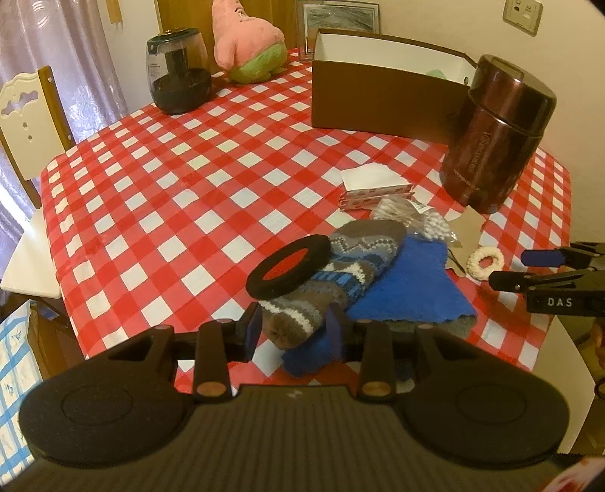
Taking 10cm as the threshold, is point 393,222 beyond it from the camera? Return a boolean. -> True
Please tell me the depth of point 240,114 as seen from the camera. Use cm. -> It's roughly 46.1cm from the lens.
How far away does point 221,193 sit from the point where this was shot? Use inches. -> 13.7in.
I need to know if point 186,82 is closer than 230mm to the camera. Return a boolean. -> False
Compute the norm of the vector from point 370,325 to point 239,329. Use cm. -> 4.9cm
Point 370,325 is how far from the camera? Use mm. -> About 98mm from the camera.
